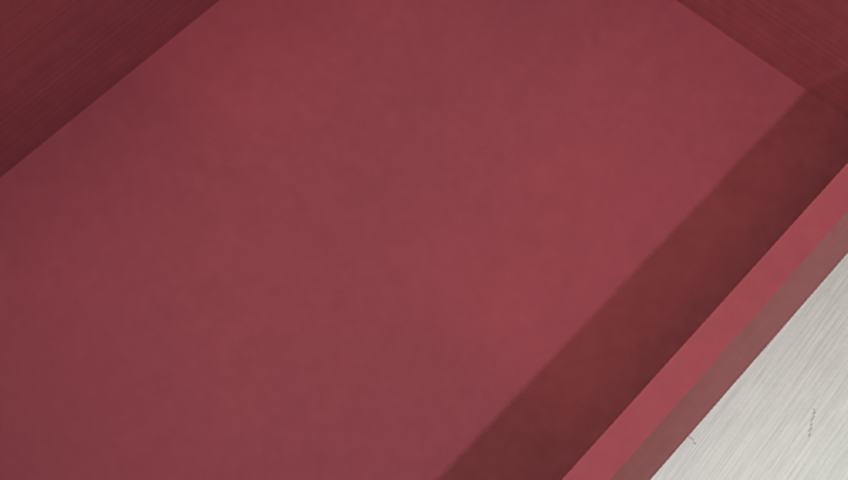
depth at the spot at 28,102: 13.3 in
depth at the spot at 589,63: 14.4 in
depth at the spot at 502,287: 13.2 in
